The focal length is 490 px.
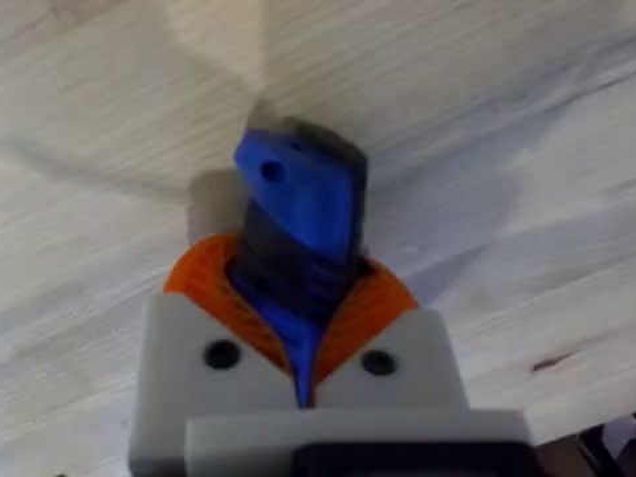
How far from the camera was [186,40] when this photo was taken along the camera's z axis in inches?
5.80

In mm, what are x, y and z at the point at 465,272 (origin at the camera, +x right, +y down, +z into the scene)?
(66, 15, 221)

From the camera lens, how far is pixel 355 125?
172 millimetres

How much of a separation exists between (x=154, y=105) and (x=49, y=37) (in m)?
0.04

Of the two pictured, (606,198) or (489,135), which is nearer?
(489,135)

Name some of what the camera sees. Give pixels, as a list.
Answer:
- screwdriver (297, 217)

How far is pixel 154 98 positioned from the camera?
0.510 ft

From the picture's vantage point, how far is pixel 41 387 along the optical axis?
0.22 metres

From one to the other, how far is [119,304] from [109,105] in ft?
0.28

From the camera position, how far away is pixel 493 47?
0.17 meters

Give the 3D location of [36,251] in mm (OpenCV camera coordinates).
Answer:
(-107, 5, 179)

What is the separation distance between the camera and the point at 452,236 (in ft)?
0.68

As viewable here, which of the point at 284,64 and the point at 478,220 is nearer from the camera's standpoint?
the point at 284,64

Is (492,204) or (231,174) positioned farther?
(492,204)

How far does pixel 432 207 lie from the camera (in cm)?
19.8

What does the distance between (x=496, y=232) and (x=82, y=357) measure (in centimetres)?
18.9

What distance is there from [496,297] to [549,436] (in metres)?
0.14

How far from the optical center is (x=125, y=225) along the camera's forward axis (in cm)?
17.9
